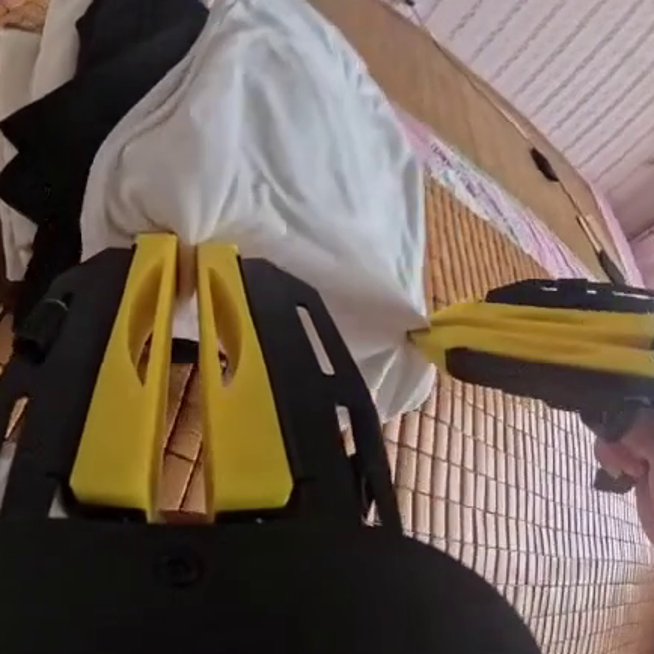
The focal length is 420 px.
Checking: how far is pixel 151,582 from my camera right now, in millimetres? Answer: roughly 48 mm
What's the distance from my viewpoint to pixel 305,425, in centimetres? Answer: roughly 7.8 cm
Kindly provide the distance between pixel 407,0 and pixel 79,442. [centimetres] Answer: roughly 155.2 cm
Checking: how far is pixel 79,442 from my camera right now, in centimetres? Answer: roughly 6.3 cm
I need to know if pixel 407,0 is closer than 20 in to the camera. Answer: no
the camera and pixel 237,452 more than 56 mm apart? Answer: yes
